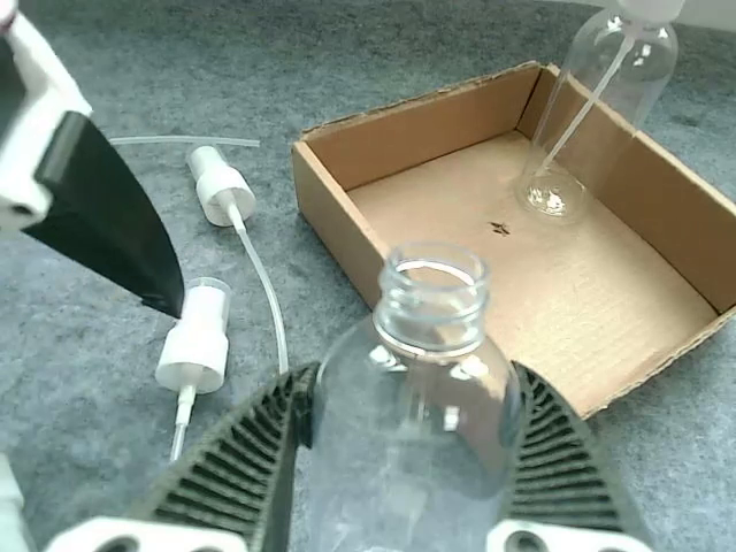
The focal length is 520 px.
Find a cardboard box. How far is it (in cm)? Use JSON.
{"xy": [610, 296], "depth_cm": 24.5}
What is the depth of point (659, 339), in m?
0.233
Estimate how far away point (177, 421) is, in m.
0.180
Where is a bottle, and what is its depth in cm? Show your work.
Location: (418, 401)
Opposite edges: (315, 395), (520, 403)
Apparent size = sqrt((520 - 315)^2 + (403 - 395)^2) = 205 px
Actual size ≈ 4.5 cm
Depth = focal length * actual size / apparent size = 520 * 4.5 / 205 = 11.4 cm
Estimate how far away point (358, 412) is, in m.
0.111
